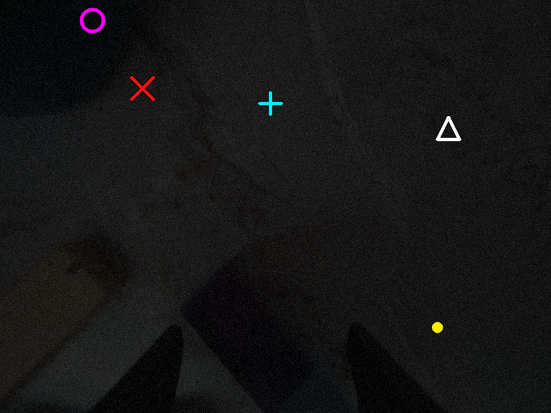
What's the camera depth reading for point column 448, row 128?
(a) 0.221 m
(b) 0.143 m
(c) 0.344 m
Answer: b
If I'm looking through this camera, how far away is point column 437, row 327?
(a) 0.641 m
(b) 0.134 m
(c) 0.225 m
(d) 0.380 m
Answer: b
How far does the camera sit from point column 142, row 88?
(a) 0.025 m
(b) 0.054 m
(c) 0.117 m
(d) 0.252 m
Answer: c
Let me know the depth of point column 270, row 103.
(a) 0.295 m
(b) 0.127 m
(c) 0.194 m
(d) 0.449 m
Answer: b
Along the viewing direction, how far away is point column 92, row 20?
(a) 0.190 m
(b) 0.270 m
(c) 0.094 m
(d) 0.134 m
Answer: c
